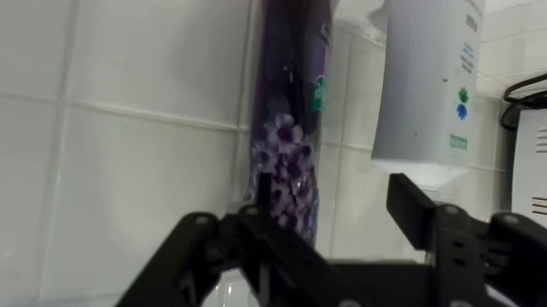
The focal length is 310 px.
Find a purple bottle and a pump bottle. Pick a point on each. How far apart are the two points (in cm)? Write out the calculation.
Purple bottle: pixel (288, 145), depth ≈ 17.5 cm
Pump bottle: pixel (427, 85), depth ≈ 20.1 cm
Gap in the image plane ≈ 9.8 cm
Depth gap = 20.1 − 17.5 = 2.6 cm
Distance = √(gap in the image plane² + depth gap²) = √(9.8² + 2.6²) = 10.1 cm
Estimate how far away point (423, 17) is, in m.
0.205
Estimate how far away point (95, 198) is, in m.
0.186
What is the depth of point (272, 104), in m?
0.175
